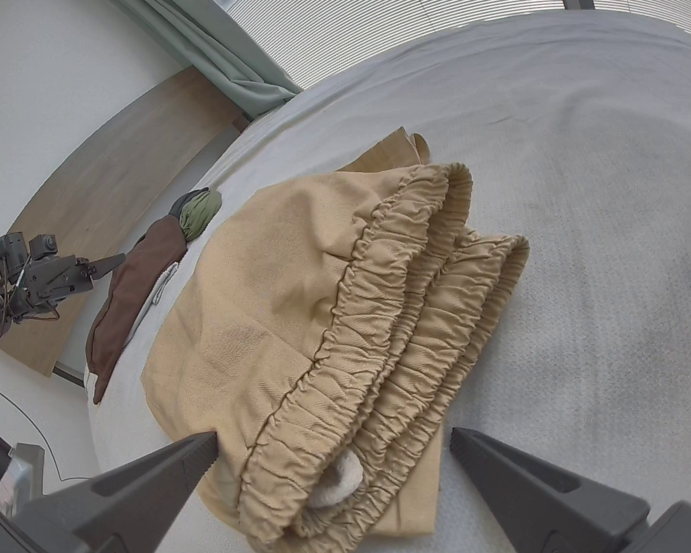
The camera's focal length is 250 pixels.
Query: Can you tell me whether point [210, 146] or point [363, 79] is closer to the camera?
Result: point [363, 79]
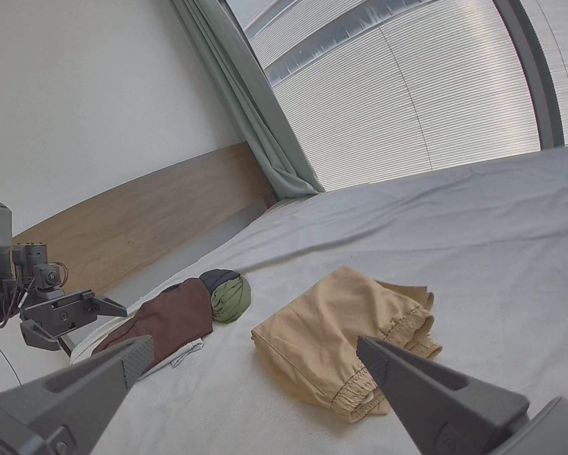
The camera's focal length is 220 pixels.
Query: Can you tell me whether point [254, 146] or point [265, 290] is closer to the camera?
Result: point [265, 290]
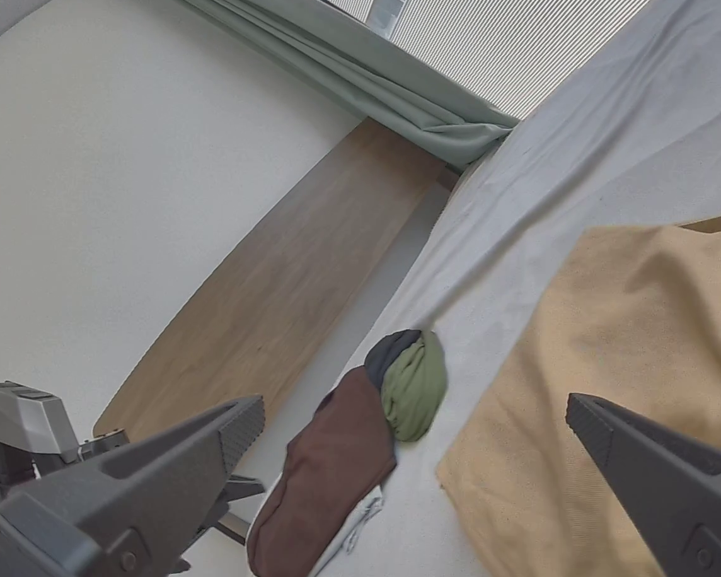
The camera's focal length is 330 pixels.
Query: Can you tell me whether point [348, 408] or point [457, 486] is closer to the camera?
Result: point [457, 486]
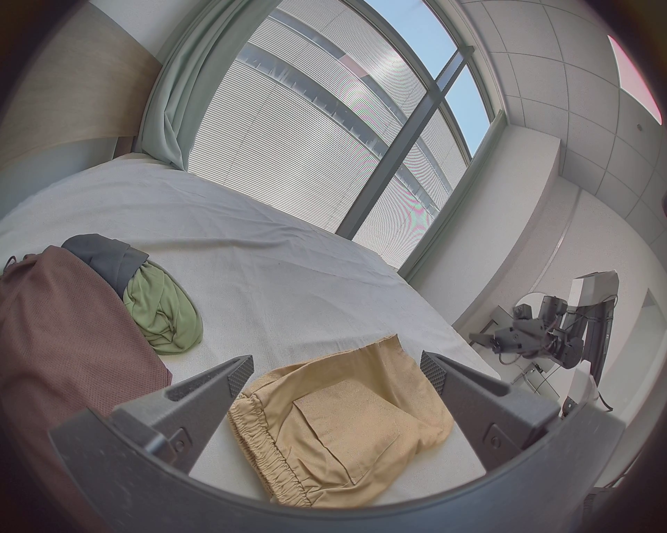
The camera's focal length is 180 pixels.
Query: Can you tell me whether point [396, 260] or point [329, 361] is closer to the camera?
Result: point [329, 361]
